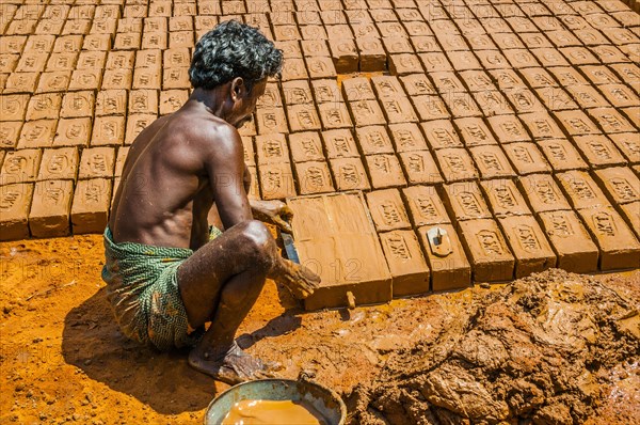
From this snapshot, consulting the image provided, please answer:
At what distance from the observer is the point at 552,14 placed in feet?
23.2

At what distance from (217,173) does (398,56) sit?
10.5 feet

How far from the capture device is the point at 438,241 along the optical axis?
446 cm

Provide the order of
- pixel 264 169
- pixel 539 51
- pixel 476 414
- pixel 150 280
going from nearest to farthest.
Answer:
pixel 476 414, pixel 150 280, pixel 264 169, pixel 539 51

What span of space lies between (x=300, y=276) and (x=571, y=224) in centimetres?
178

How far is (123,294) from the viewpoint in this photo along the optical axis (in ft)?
11.5

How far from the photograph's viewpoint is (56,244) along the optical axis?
4680 mm

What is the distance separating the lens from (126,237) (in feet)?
11.5

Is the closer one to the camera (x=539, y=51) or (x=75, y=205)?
(x=75, y=205)

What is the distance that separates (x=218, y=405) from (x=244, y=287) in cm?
56

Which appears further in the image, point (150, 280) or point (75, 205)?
point (75, 205)

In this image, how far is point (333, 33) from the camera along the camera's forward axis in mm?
6562

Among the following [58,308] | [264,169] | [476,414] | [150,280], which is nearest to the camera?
[476,414]

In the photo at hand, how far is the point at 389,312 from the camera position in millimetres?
4184

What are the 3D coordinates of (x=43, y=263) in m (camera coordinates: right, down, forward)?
(-1.52, 0.28, 4.52)

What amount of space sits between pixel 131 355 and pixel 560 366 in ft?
6.18

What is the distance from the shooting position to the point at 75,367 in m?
3.66

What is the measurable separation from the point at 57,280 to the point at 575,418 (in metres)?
2.73

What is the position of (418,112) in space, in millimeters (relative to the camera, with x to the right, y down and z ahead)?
(666, -673, 5539)

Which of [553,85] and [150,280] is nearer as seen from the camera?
[150,280]

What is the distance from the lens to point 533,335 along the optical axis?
3.06 m

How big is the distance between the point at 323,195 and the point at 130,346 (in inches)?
58.7

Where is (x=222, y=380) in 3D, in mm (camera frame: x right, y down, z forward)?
(-418, 719, 3512)
